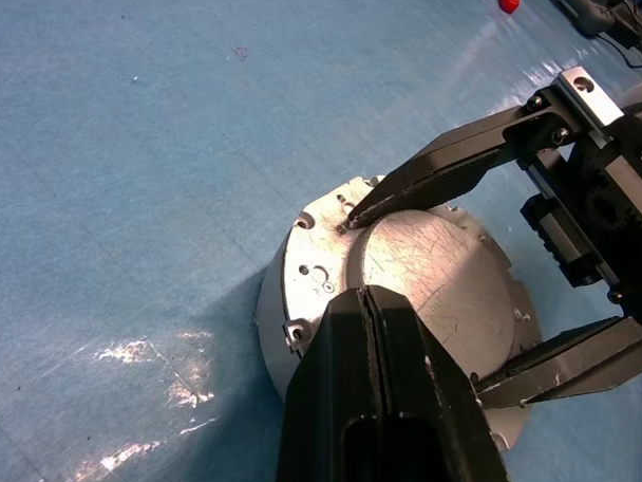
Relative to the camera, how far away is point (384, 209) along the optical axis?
12.8 centimetres

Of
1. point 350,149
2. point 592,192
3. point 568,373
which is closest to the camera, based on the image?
point 568,373

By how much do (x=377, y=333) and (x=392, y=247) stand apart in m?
0.050

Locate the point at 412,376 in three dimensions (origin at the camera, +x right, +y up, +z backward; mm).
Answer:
(14, -21, -65)

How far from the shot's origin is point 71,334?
11.0cm

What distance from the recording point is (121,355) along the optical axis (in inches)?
4.47

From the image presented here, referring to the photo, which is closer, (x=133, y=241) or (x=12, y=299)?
(x=12, y=299)

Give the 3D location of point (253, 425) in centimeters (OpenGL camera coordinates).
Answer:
(-2.0, -5.4, -12.1)

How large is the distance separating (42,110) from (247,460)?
13.0 centimetres

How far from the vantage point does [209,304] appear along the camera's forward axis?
134 mm

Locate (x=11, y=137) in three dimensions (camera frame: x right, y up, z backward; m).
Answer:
(-0.097, 0.032, -0.128)

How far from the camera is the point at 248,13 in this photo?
0.742 feet

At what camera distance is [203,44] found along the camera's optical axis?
0.640 ft

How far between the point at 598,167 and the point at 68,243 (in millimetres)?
163

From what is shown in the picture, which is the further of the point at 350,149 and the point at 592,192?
the point at 350,149

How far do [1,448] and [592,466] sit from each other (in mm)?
214

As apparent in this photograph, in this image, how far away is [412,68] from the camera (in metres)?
0.291

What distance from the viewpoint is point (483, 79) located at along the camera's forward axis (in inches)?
13.51

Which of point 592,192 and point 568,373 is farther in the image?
point 592,192

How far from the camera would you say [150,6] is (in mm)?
191

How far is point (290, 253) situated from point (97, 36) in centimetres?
13.1

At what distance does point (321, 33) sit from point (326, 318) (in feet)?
0.731

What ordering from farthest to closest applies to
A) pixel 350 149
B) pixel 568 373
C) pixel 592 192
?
pixel 350 149, pixel 592 192, pixel 568 373
